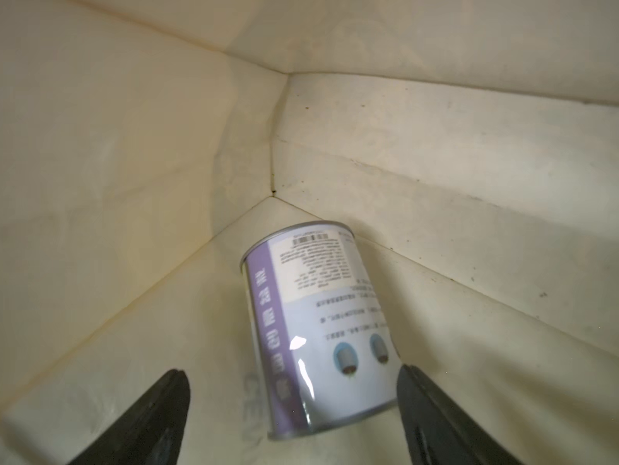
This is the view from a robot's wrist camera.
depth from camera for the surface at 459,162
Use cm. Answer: 15.7 cm.
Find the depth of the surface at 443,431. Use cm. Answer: 7.0 cm.
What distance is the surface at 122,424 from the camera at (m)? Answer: 0.064 m.
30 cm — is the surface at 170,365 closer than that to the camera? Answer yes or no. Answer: Yes.
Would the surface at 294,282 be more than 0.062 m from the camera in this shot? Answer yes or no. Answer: Yes.
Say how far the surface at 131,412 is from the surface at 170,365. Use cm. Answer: 12.1 cm.
